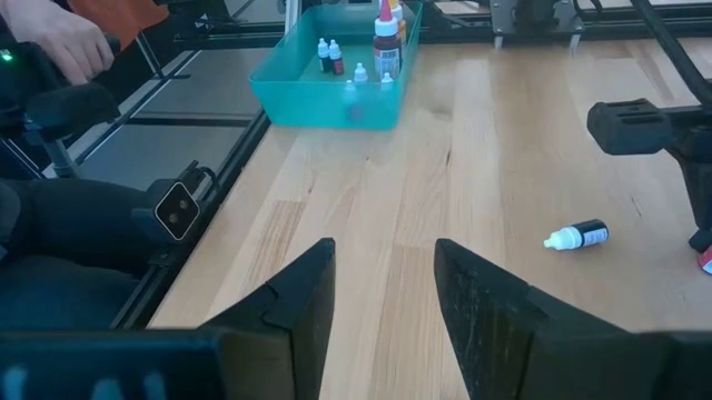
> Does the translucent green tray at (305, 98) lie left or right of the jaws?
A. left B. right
A.
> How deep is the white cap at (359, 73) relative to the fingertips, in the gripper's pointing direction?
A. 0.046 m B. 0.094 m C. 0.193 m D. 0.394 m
D.
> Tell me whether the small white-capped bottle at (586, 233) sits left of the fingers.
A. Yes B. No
B.
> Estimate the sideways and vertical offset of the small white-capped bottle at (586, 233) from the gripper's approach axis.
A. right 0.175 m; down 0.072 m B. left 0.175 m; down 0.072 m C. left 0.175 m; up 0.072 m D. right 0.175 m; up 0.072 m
A.
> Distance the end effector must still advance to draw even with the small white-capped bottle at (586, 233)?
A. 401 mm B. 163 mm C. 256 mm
B.
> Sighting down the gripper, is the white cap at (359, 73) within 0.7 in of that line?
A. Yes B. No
B.
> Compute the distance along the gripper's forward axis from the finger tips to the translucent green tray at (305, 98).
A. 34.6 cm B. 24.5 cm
A.
